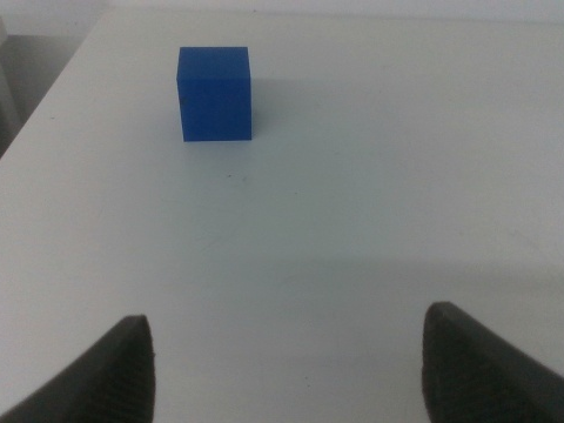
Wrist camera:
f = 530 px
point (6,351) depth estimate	252 millimeters
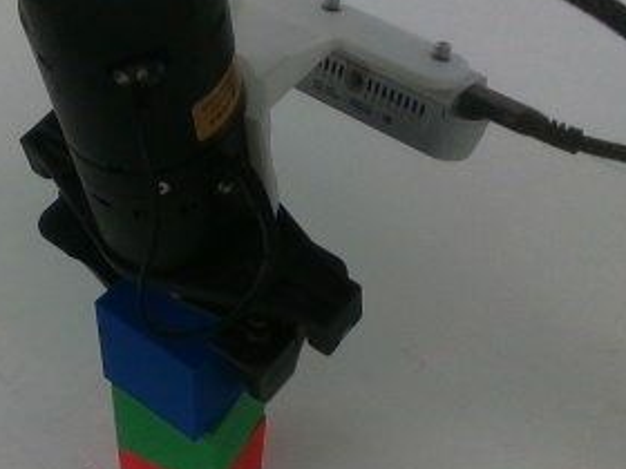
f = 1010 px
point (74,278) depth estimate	569 millimeters
